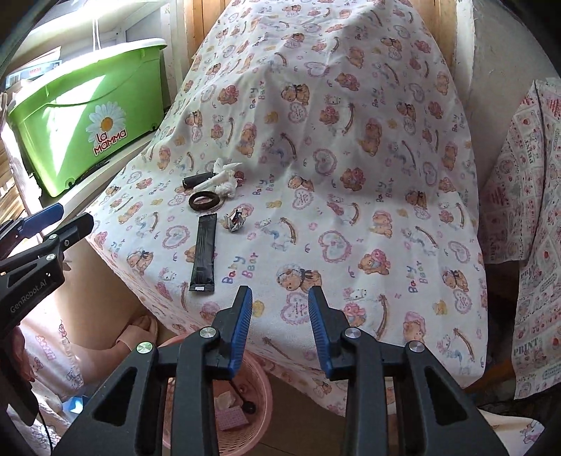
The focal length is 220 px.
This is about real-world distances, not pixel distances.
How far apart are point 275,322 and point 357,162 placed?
208 mm

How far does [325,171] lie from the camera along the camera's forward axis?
0.27 meters

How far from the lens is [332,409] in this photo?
0.818 feet

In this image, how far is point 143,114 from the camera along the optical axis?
1.374ft

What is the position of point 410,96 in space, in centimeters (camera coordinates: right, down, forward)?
(19.5, -20.9, 22.7)

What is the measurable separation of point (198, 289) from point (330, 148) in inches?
8.76

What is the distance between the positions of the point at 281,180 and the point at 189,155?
0.17 meters

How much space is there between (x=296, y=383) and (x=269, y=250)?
270 mm

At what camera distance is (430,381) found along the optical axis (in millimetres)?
47

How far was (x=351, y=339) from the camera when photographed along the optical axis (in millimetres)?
72

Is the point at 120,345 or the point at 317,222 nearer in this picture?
the point at 317,222

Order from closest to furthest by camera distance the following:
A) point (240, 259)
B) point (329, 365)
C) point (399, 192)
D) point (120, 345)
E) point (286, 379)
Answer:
point (329, 365) < point (240, 259) < point (399, 192) < point (286, 379) < point (120, 345)

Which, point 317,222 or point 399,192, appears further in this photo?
point 399,192

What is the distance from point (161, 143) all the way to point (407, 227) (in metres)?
0.40

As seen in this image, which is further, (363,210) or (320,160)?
(320,160)

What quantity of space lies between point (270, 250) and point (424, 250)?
0.17m

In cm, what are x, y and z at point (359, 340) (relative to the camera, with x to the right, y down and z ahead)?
(3.0, 3.9, 7.1)

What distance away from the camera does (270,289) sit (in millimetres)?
173

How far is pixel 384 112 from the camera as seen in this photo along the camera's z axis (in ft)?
0.74

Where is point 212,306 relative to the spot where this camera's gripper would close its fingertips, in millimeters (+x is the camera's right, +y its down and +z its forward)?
(-56, 20, 32)

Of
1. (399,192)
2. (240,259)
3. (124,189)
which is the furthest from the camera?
(124,189)

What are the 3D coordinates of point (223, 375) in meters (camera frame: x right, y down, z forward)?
(-0.021, 0.051, 0.066)

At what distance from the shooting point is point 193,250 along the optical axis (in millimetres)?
205

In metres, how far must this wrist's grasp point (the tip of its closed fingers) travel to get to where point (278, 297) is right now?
0.04

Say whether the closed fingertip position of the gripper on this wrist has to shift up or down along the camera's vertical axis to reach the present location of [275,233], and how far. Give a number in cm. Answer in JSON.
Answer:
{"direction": "up", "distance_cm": 3.9}

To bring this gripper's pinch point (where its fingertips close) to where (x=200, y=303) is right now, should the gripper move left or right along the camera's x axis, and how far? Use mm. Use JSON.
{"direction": "left", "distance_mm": 67}

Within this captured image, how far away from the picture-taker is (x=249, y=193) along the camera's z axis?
272 mm
